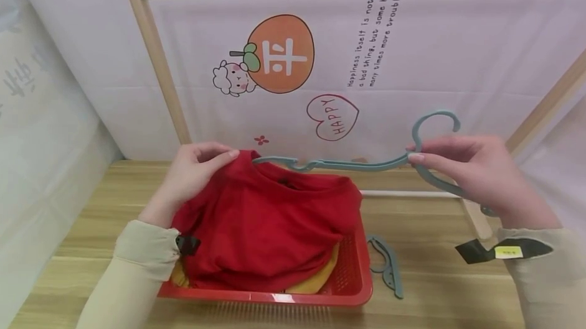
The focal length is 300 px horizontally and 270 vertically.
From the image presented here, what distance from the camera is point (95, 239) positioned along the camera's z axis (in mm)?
576

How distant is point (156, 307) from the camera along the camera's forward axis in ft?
1.595

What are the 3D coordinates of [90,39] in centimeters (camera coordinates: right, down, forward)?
(-41.5, -28.7, 57.0)

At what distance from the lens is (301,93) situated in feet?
2.022

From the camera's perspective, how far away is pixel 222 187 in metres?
0.471

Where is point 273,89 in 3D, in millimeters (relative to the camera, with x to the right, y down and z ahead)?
(-40, -170, 603)

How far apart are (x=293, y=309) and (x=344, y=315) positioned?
8.5cm

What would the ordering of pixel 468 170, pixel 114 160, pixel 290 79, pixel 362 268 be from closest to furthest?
pixel 468 170 → pixel 362 268 → pixel 290 79 → pixel 114 160

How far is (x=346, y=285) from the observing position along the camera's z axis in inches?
19.25

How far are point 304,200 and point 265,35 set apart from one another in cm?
32.3

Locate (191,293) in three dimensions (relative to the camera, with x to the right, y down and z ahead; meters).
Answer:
(-0.156, 0.221, 0.437)

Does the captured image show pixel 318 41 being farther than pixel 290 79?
No

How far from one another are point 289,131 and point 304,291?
0.377 metres

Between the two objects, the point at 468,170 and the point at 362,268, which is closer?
the point at 468,170

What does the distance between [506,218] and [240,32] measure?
0.487 m

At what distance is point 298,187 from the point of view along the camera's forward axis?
1.558 feet

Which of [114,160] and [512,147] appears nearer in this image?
[512,147]

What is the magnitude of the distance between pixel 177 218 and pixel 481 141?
1.539 feet

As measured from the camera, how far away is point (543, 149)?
754mm

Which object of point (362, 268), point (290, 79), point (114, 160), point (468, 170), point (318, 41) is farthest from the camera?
point (114, 160)

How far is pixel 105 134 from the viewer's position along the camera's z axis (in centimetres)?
69.4

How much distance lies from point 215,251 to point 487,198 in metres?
0.373

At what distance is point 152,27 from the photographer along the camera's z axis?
39.2cm
